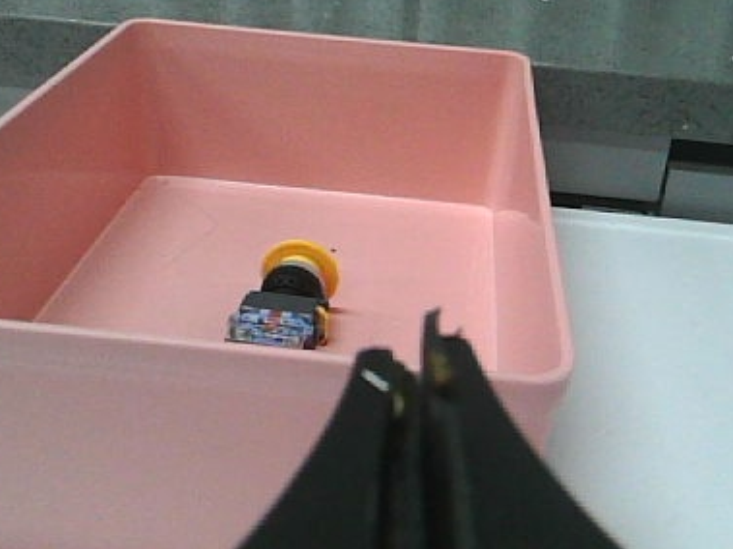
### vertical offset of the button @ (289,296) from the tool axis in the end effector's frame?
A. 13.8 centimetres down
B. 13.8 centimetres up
A.

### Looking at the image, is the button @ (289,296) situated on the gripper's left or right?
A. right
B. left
B.

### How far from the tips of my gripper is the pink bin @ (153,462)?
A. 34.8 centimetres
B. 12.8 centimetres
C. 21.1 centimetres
C.

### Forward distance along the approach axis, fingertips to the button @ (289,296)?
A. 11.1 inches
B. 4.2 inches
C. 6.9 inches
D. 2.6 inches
A.

